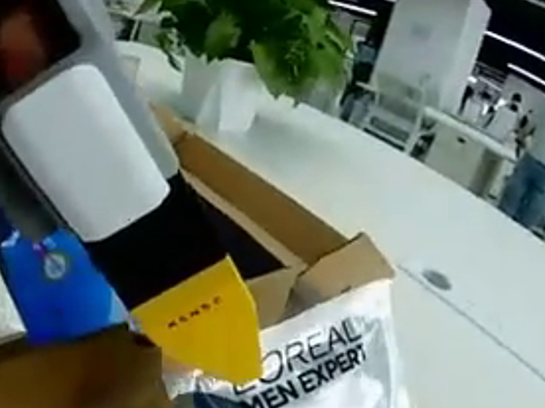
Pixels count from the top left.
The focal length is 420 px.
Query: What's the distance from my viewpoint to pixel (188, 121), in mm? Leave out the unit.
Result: 715
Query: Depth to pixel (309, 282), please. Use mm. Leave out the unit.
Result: 204
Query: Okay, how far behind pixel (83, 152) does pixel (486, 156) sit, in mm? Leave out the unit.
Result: 2846
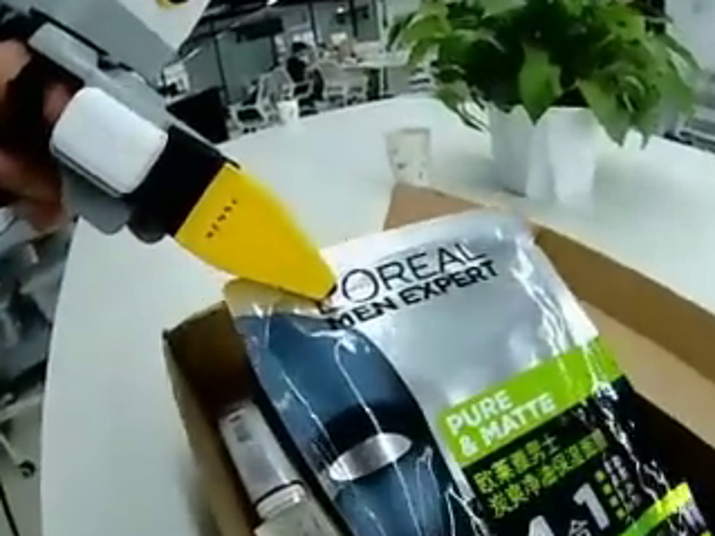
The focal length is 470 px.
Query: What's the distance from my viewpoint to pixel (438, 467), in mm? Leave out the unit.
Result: 122
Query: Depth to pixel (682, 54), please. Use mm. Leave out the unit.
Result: 433
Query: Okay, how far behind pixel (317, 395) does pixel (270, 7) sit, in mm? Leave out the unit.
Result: 5809
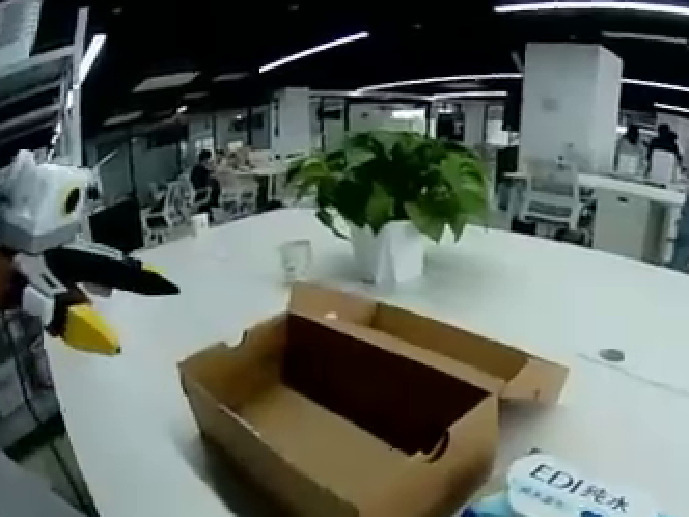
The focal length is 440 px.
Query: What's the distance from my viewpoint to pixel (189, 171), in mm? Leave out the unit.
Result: 6028
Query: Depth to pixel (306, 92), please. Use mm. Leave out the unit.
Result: 6701
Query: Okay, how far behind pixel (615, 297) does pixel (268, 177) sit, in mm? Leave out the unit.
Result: 5144
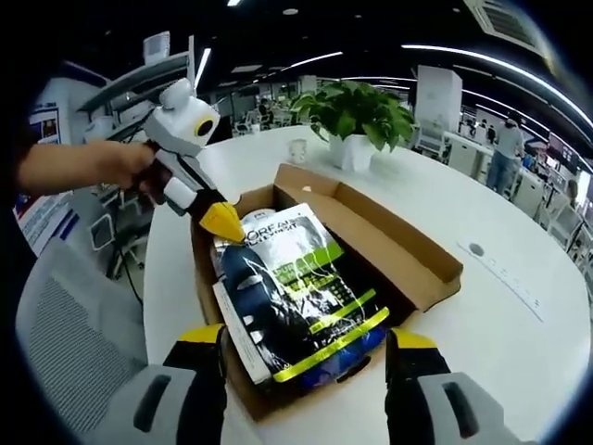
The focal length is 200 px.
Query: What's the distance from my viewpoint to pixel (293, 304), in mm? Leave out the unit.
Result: 163
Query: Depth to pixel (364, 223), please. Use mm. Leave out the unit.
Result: 333
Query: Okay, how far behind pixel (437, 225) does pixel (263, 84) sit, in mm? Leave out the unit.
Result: 4522
